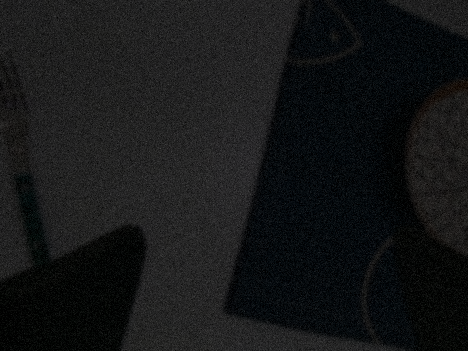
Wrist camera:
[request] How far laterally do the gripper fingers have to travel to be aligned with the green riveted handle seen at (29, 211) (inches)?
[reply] 7.8 in to the left to line up with the green riveted handle seen at (29, 211).
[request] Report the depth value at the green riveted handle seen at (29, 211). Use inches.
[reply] The camera is 13.0 in from the green riveted handle seen at (29, 211).
